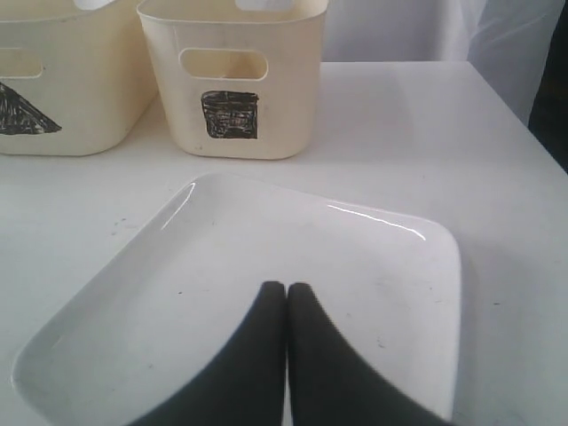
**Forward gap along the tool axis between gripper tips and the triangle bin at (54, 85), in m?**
approximately 0.325 m

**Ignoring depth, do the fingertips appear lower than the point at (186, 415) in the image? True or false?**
false

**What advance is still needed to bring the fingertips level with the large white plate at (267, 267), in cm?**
approximately 20.1 cm

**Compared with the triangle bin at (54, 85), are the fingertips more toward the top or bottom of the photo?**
bottom

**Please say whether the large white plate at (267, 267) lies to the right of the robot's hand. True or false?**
false

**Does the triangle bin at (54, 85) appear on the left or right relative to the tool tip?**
left

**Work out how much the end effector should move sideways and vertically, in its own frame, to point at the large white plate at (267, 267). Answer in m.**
left 0.011 m, then down 0.101 m

